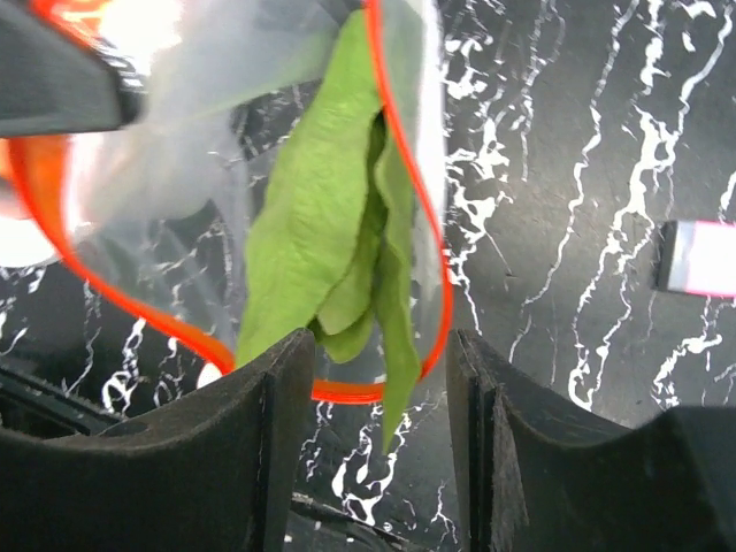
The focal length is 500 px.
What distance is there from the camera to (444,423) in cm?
34.4

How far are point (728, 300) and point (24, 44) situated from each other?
352 mm

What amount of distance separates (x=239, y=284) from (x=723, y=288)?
12.67 inches

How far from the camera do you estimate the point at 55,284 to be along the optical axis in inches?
16.97

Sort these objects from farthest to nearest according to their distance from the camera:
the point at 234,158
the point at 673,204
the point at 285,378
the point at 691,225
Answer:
the point at 234,158 → the point at 673,204 → the point at 691,225 → the point at 285,378

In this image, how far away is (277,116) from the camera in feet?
1.211

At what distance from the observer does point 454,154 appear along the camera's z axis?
336 mm

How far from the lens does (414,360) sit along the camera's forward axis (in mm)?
185

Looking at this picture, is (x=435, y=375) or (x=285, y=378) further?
(x=435, y=375)

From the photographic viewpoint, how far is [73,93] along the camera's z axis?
0.361 feet

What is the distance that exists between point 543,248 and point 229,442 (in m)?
0.281

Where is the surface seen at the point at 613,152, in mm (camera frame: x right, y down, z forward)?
(157, -79, 307)

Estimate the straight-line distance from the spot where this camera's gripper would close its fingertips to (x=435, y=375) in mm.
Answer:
206

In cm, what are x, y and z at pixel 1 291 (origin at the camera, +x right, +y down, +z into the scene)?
(-31.2, 1.3, 44.7)

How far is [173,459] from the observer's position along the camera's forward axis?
0.062 meters

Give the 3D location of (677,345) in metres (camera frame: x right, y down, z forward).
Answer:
(0.197, 0.044, 0.300)

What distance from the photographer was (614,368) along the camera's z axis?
0.311 meters

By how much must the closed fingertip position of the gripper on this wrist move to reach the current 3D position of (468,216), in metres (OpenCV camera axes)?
(0.065, -0.059, 0.185)

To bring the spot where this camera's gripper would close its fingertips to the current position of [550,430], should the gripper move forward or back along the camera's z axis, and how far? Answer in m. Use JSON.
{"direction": "back", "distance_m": 0.080}

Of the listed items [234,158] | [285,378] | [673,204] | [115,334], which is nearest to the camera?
[285,378]

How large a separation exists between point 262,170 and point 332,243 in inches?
7.30

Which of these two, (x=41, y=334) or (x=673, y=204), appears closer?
(x=673, y=204)

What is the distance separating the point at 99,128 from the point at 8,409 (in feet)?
1.427

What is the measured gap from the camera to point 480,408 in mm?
99

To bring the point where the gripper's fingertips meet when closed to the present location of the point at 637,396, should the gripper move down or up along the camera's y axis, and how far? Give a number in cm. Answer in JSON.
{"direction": "down", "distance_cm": 5.9}

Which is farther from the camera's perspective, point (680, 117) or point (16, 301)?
point (16, 301)

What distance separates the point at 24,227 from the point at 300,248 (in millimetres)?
143
